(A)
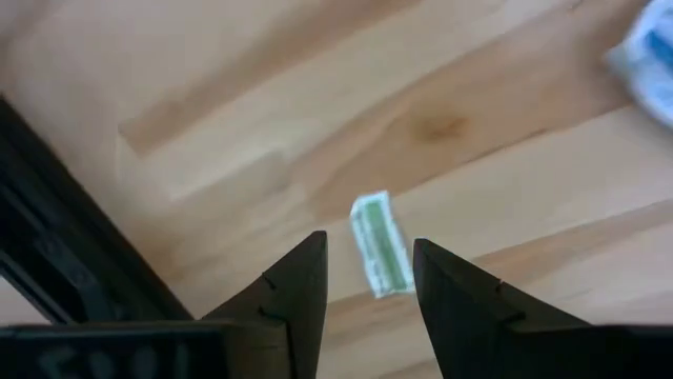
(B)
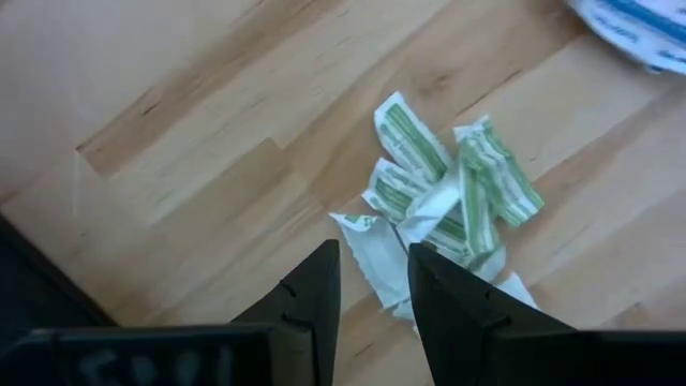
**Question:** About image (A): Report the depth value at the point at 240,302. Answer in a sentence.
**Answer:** The distance from the camera to the point at 240,302 is 65 millimetres.

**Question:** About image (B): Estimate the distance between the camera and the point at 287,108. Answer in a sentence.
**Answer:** The camera sees the point at 287,108 at a depth of 145 millimetres.

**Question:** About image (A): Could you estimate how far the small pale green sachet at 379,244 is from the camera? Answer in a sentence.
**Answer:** The small pale green sachet at 379,244 has a depth from the camera of 167 millimetres.

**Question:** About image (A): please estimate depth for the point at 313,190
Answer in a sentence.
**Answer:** The distance from the camera to the point at 313,190 is 161 millimetres.

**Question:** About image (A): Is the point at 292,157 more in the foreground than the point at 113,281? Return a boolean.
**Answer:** true

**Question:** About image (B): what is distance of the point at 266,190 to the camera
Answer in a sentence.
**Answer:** From where the picture was taken, the point at 266,190 is about 153 millimetres away.

